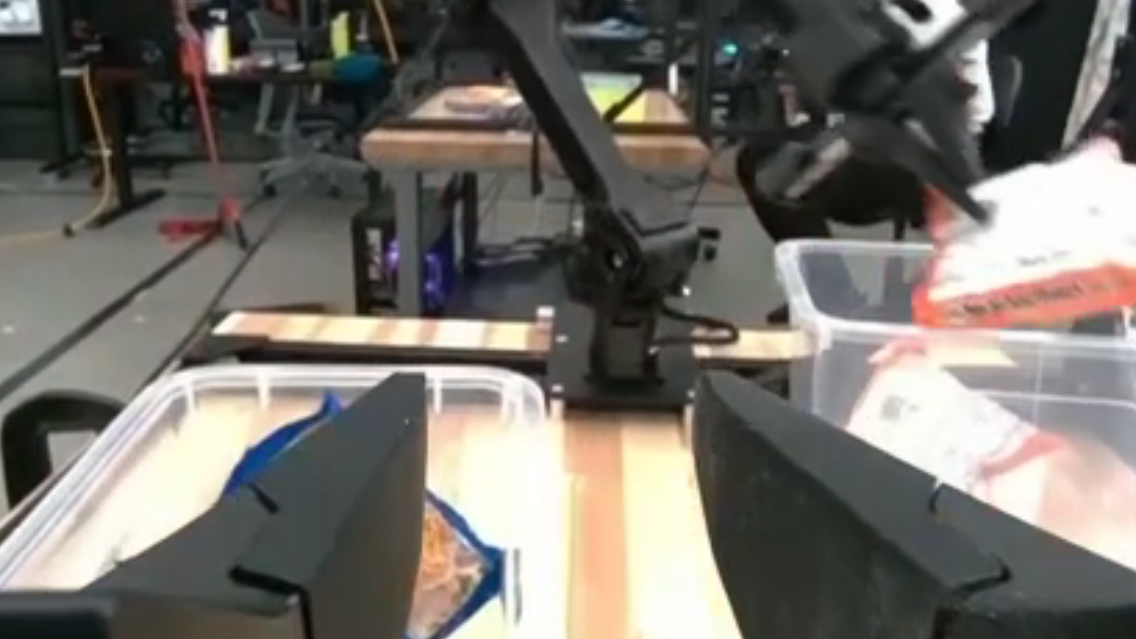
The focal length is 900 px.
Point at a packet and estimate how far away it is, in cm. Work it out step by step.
Pixel: (1081, 251)
Opposite edges: (1051, 164), (1078, 315)
Apparent size = sqrt((1078 - 1051)^2 + (315 - 164)^2) = 153 px
Actual size: about 8.5 cm
Distance = focal length * actual size / apparent size = 900 * 8.5 / 153 = 50.0 cm
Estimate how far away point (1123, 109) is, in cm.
67.6
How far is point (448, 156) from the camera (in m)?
2.077
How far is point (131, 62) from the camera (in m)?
4.716
